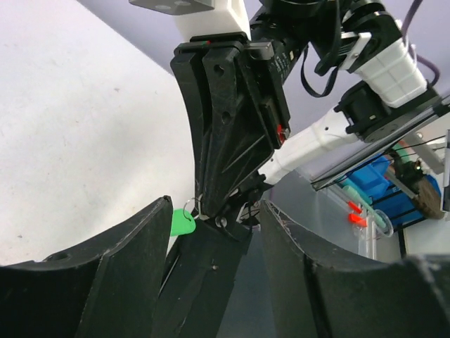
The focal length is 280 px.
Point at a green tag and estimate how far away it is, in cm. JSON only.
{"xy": [183, 222], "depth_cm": 21.5}
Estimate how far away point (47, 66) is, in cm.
61.0
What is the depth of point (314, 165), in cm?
90.1
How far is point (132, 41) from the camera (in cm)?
83.7
